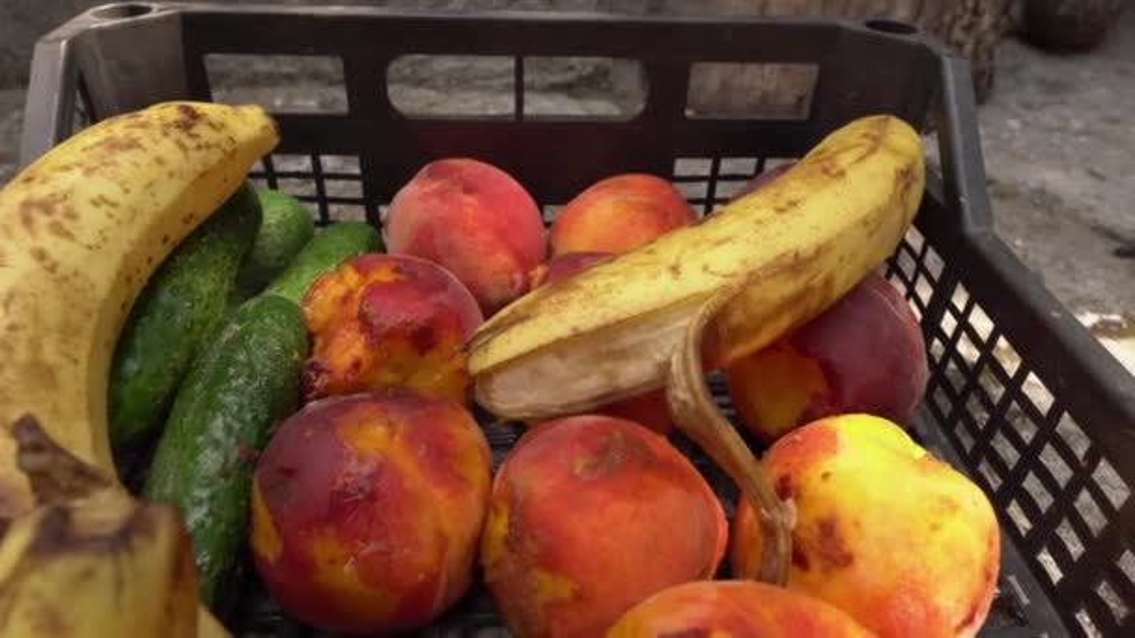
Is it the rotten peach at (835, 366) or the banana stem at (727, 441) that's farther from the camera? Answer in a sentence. That would be the rotten peach.
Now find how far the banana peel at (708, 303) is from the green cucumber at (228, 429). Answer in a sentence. It's about 162 millimetres.
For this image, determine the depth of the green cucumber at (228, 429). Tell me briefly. 472 millimetres or so.
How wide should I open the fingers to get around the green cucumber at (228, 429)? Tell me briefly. Something like 31 millimetres.
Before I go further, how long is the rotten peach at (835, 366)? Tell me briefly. Maybe 67 millimetres.
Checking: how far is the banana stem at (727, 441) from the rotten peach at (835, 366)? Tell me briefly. Roughly 107 millimetres in a straight line.
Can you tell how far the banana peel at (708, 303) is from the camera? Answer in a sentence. I'd estimate 422 millimetres.
